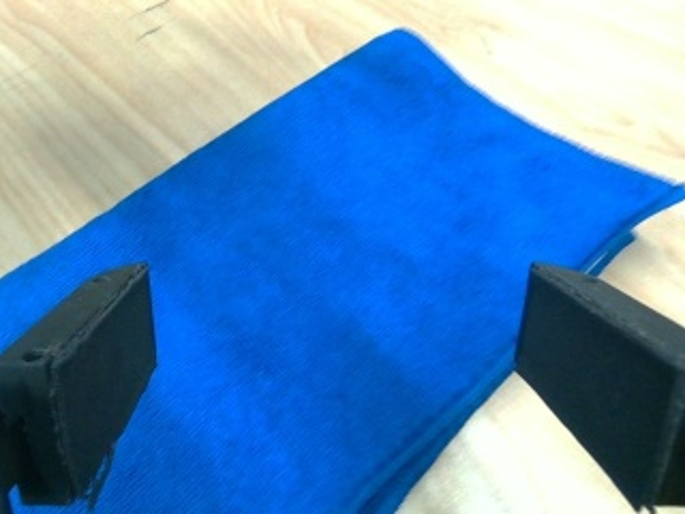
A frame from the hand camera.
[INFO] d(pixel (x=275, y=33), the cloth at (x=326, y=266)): 0.153 m
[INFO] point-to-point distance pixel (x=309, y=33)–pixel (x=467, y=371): 0.198 m
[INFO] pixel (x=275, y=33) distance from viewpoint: 0.254 m
